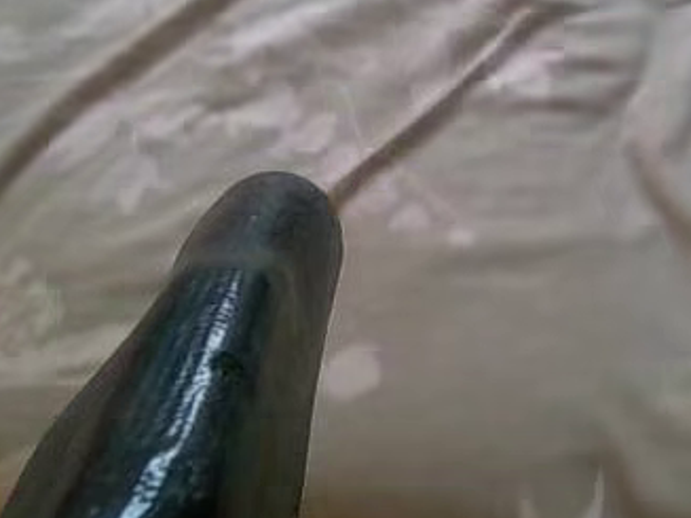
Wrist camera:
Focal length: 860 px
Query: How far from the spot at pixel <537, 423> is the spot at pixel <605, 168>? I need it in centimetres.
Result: 10.9 cm
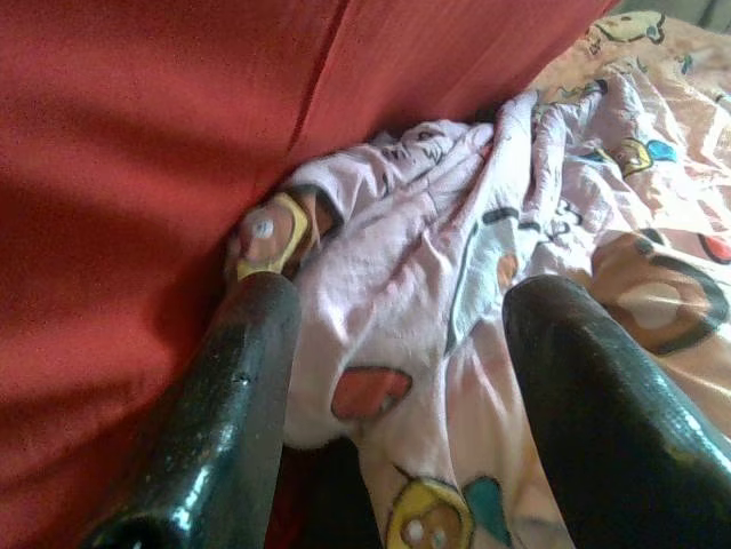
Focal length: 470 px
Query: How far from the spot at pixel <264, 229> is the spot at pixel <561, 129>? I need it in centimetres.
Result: 47.1 cm
